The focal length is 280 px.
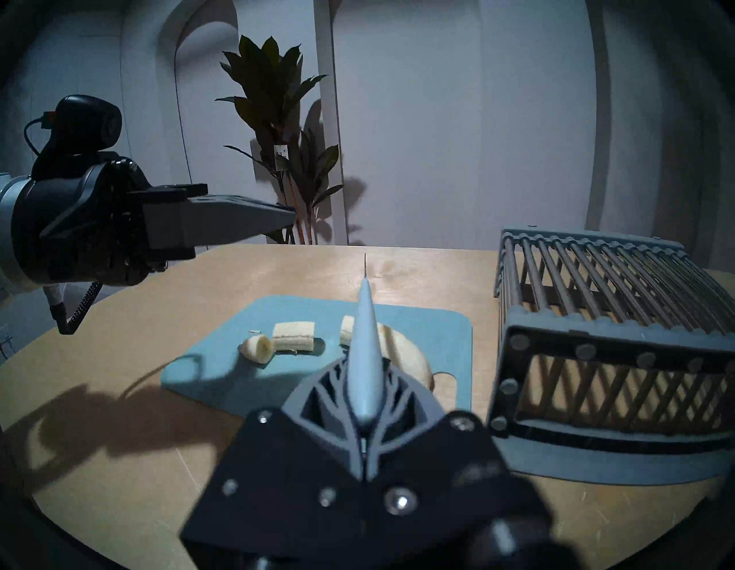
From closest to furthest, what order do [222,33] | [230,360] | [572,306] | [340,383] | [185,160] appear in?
[340,383], [572,306], [230,360], [222,33], [185,160]

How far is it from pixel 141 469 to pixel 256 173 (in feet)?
5.76

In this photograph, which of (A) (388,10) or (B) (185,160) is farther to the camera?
(B) (185,160)

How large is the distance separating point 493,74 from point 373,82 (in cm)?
63.8

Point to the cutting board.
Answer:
(437, 330)

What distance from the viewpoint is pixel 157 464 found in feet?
0.54

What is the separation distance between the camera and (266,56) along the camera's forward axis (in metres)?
1.06

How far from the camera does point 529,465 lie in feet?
0.49

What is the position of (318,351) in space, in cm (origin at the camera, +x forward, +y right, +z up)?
(27.0, -4.3, -6.5)

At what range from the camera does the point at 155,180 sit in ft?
6.41

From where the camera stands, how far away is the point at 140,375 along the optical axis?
0.25 m

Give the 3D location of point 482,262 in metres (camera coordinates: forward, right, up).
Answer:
(0.455, 0.198, 0.038)

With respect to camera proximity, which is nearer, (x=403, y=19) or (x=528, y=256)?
(x=528, y=256)

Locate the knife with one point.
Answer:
(363, 358)

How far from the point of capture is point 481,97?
126.9 centimetres

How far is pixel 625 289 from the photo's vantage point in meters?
0.17

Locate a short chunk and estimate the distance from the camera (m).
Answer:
[293, 335], 0.260 m

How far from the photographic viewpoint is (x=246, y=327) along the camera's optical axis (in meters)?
0.32

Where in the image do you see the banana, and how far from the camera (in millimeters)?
(401, 350), 215 millimeters

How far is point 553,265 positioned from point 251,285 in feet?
1.32

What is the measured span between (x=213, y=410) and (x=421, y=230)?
5.171ft
